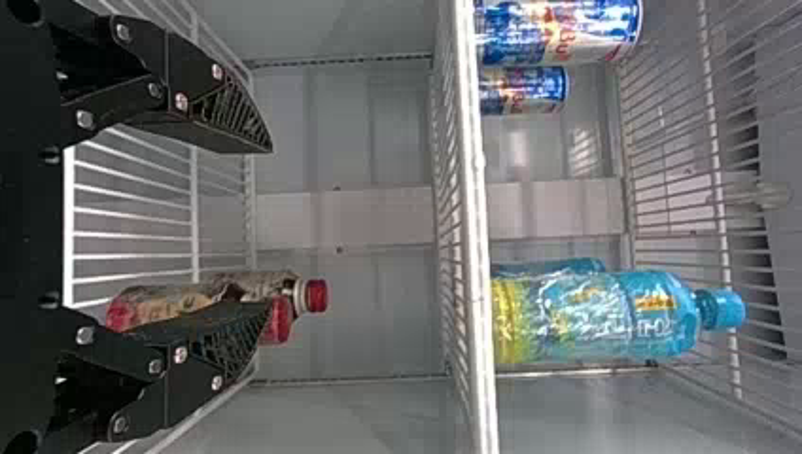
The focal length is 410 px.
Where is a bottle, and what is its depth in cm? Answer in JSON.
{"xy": [602, 316], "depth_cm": 29.5}
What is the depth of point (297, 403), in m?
0.503
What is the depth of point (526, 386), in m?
0.526
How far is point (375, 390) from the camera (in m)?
0.540
